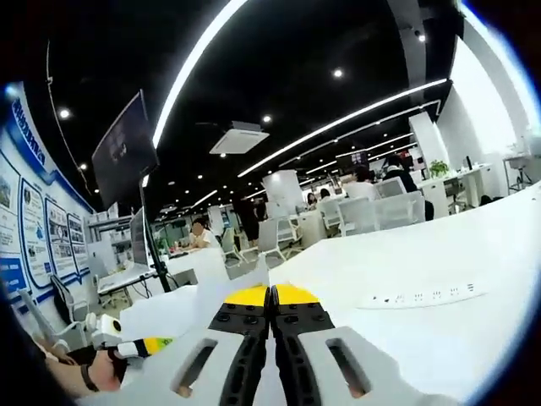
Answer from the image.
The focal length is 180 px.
Input: How far is the spot at pixel (335, 136) from where the picture was taken (cm)? Roughly is fine. Don't use digits.
Output: Four hundred seventy-eight centimetres
Input: camera to the spot at pixel (331, 125) distance pls
Give it in cm. Roughly is fine. Don't use digits.
Output: Three hundred seventy-six centimetres
Input: Less than 300 centimetres from the camera: is that where the spot at pixel (238, 165) is?
Output: No
Input: The spot at pixel (401, 146) closer than the spot at pixel (132, 271)?
Output: No
Input: Along the viewing direction, how far away is the spot at pixel (390, 304) (cm)? Roughly is fine. Don't use digits.
Output: Twenty-six centimetres
Input: How far do you reckon the spot at pixel (331, 96) is from the spot at pixel (401, 146) (cm)? Roughly is fine. Don't use digits.
Output: Three hundred forty-nine centimetres
